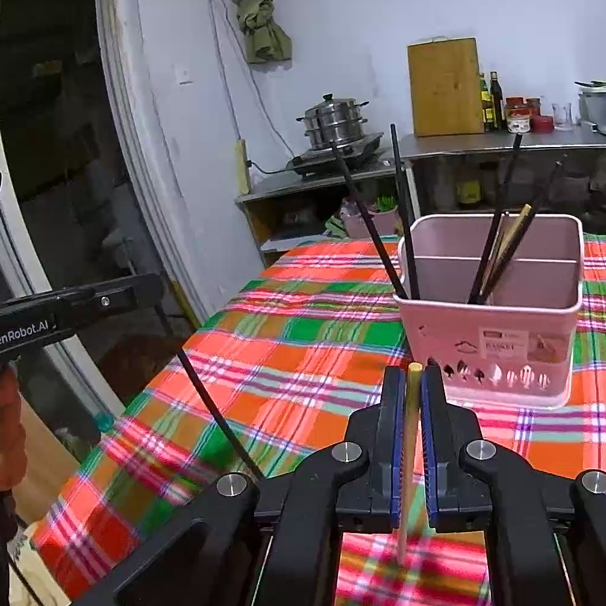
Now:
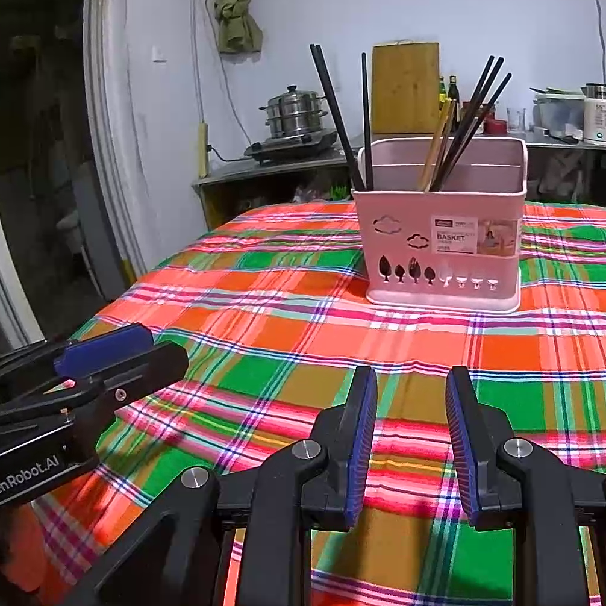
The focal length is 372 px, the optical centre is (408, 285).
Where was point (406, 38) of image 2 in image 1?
[441, 35]
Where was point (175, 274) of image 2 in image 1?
[222, 341]
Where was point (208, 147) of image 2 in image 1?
[247, 163]
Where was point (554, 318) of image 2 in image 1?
[601, 418]
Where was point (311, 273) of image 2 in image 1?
[359, 354]
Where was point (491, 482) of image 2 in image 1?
on the gripper
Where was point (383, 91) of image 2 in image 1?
[423, 91]
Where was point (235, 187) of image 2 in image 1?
[280, 201]
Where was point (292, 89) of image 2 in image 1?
[328, 98]
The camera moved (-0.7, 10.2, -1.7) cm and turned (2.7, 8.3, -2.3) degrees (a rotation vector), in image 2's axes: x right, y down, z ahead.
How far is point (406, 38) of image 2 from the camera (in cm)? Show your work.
In image 1: (441, 35)
Lens distortion: too large to triangulate
Estimated depth ~ 143.0 cm
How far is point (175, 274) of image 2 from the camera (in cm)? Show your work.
In image 1: (222, 341)
Lens distortion: too large to triangulate
Estimated depth ~ 43.7 cm
